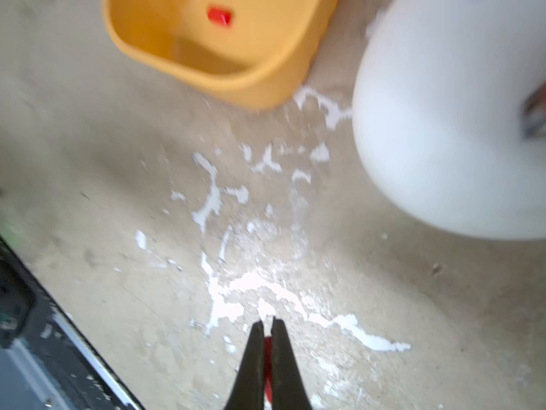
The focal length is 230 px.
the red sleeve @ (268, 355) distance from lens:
3.1 in
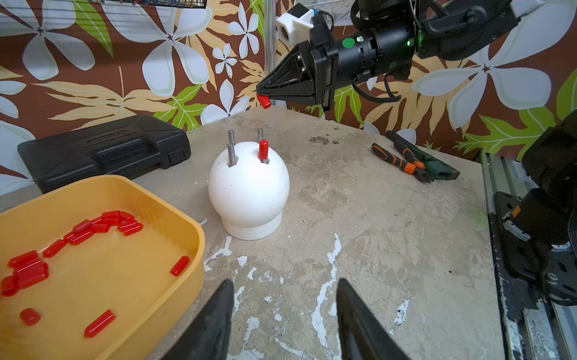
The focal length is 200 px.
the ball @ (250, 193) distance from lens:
10.0 in
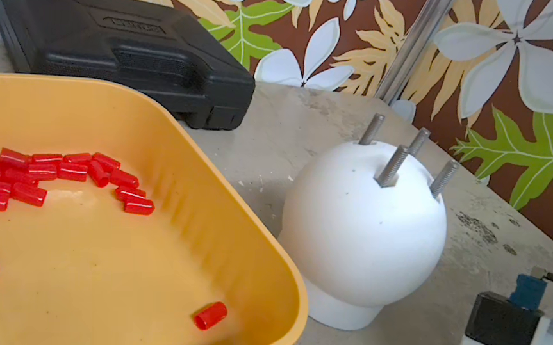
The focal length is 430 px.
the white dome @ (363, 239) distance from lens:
11.1 in
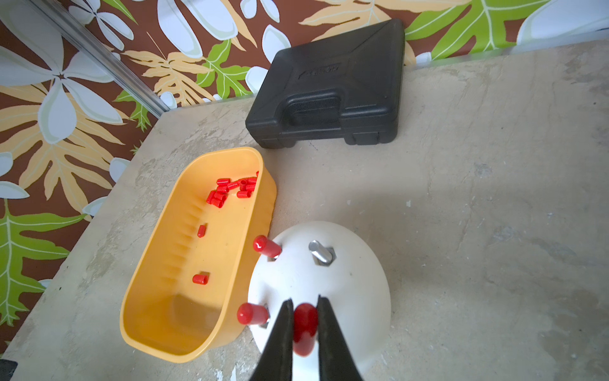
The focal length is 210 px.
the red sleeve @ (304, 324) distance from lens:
3.5 in
